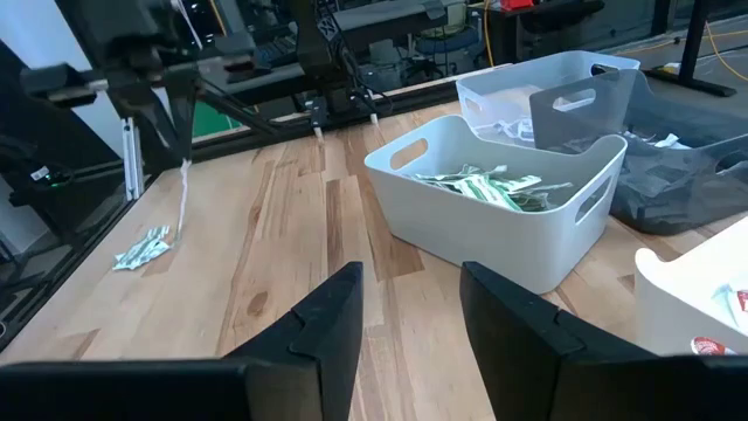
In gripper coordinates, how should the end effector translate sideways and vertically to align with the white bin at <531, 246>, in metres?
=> Right: 0.093 metres, down: 0.059 metres
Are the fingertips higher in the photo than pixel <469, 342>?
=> Yes
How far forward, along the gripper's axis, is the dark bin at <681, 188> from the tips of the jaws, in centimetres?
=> 20.1 centimetres
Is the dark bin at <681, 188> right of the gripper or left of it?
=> Right
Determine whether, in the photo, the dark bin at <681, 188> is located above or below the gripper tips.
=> Above
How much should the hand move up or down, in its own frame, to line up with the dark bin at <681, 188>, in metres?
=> Down: 0.036 metres
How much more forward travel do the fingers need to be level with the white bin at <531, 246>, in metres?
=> 0.141 metres
